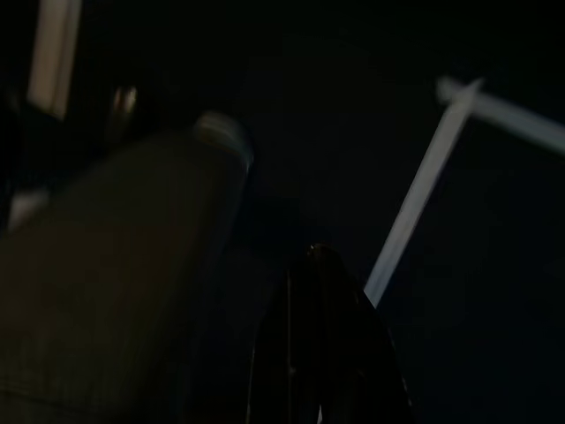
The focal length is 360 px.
Q1. Depth reading at the spot at pixel 489,93? Roughly is fine. Say it as you would aloud.
A1. fifty centimetres

Q2. Quick one: depth of the spot at pixel 403,183? Roughly is fine. Say it as you would aloud.
A2. fifty-two centimetres

Q3. please estimate depth for the spot at pixel 477,126
Roughly is fine. Say it as you would aloud.
A3. fifty-one centimetres

Q4. Work out how far the spot at pixel 73,51 is from the camera's viewpoint. Roughly is fine. Say it as you would aloud.
A4. fifty centimetres

Q5. what is distance of the spot at pixel 427,119 to the camera
Roughly is fine. Say it as you would aloud.
A5. fifty-one centimetres

Q6. please estimate depth for the spot at pixel 394,258
Roughly is fine. Say it as you would aloud.
A6. fifty-four centimetres

Q7. i need the depth for the spot at pixel 400,179
Roughly is fine. Say it as you would aloud.
A7. fifty-two centimetres

Q8. If I drew a straight line from the spot at pixel 489,93 to the spot at pixel 403,183, how long would it be? Roughly is fine. Say it as you would aloud.
A8. seventeen centimetres

